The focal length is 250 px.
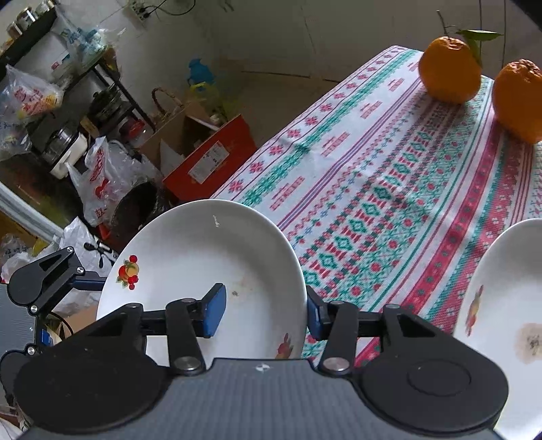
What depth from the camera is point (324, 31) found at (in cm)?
80.5

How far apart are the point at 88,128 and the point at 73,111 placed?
0.839 ft

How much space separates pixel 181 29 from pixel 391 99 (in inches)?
62.22

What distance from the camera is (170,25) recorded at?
108.2cm

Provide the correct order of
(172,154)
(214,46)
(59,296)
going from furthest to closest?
(214,46) → (172,154) → (59,296)

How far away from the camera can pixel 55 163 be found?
0.843m

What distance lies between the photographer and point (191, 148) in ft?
3.140

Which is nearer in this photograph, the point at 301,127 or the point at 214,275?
the point at 214,275

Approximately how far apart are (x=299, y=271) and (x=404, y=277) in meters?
0.081

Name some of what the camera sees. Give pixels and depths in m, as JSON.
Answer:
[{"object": "red box", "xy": [210, 159], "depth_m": 0.720}, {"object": "patterned cloth", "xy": [390, 190], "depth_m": 0.184}]

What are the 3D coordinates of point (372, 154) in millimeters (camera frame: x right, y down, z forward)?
(102, -73, 210)

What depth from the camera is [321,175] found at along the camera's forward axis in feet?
0.712

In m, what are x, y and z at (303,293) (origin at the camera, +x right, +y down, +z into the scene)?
(0.021, 0.031, 0.126)

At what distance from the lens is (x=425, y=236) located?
0.158 metres

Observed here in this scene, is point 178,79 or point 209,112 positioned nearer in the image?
point 209,112

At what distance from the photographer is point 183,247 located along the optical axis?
0.628 ft

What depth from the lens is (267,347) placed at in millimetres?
136

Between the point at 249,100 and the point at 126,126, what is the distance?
73.8cm
